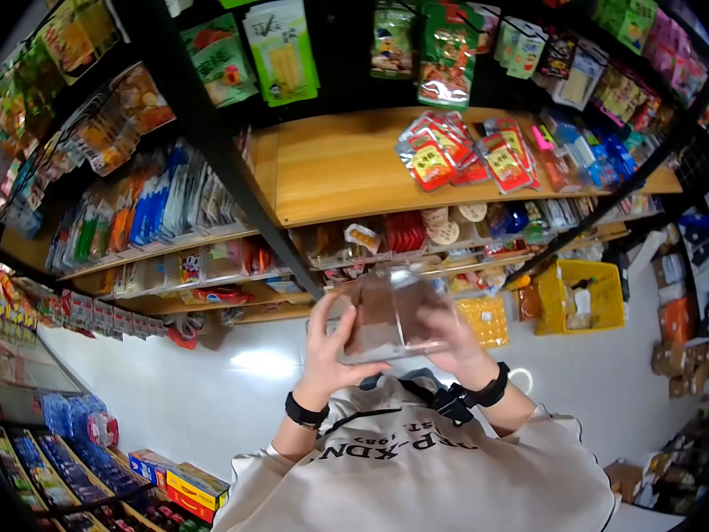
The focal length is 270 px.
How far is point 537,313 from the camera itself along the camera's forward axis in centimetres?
126.6

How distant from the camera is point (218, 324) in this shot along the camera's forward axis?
121.3 centimetres

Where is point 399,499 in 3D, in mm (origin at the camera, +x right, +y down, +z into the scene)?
(39, 203, 170)

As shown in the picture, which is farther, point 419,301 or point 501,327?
point 501,327

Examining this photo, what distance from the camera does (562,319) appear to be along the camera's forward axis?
3.333 feet

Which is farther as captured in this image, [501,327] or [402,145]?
[501,327]

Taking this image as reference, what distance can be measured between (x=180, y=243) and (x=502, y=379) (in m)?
0.604

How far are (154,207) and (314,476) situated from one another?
0.548m

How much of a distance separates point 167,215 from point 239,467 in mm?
449

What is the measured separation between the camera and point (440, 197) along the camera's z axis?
1.604ft

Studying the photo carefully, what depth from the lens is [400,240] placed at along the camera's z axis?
0.574 m

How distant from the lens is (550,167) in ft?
1.551

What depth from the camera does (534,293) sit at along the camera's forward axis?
1277 millimetres

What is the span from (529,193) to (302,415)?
1.925 ft

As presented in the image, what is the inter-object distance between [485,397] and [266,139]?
0.647 metres

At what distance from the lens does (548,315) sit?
1.173 m

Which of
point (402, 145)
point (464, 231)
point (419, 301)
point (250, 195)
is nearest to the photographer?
point (419, 301)

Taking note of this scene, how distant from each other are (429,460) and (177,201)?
57.7cm

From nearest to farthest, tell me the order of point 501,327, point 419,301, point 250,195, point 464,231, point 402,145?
point 419,301 < point 250,195 < point 402,145 < point 464,231 < point 501,327

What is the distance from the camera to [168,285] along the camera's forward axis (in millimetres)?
666

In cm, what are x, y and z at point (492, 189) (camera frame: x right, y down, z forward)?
(27.8, -15.3, 48.2)

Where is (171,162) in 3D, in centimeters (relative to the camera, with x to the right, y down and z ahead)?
(-41.0, -22.9, 47.7)
